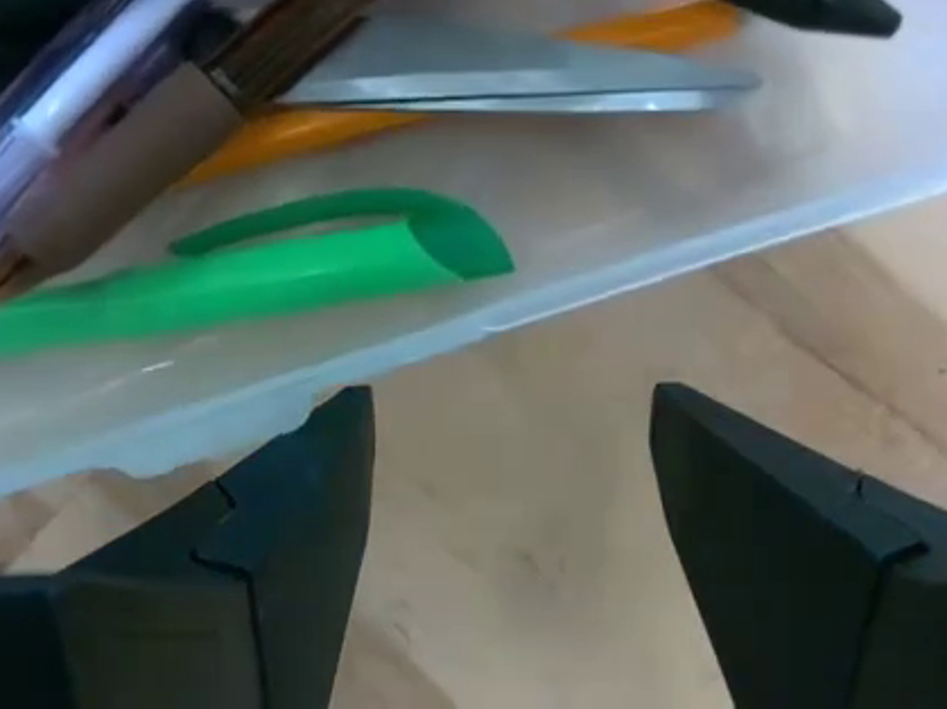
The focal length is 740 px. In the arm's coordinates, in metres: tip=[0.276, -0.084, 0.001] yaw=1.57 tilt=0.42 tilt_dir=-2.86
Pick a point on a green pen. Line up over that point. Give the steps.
Green pen: pixel (127, 303)
Going straight down, the gripper lands at: (532, 416)
Offset right in the picture ≈ -0.063 m
Offset up in the picture ≈ 0.018 m
Picture right, in the arm's axes = (cos(yaw), sin(yaw)) = (cos(1.57), sin(1.57)) = (0.001, 1.000)
Picture up, in the arm's axes = (-sin(yaw), cos(yaw)) = (-1.000, 0.001)
Move = offset right * picture right + offset up * picture up = -0.063 * (0.001, 1.000) + 0.018 * (-1.000, 0.001) = (-0.018, -0.063) m
Goal = tip + move = (0.276, -0.084) + (-0.018, -0.063) = (0.258, -0.147) m
Length of the move = sqrt((-0.018)^2 + (-0.063)^2) = 0.066 m
Lined up to begin with (within 0.02 m)? 0.066 >= 0.02, so no
